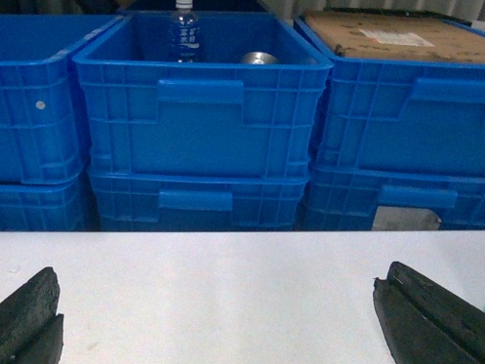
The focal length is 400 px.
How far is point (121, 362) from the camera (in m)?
0.36
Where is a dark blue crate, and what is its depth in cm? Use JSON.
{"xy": [417, 117], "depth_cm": 52.1}
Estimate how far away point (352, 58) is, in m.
0.50
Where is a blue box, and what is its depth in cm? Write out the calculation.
Location: (217, 117)
Edge pixels: (86, 96), (319, 96)
Size in pixels = 319 − 86 = 233 px
Physical size ≈ 28.8 cm
Depth = focal length × physical size ÷ size in pixels = 400 × 28.8 ÷ 233 = 49.4 cm
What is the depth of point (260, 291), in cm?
43.6
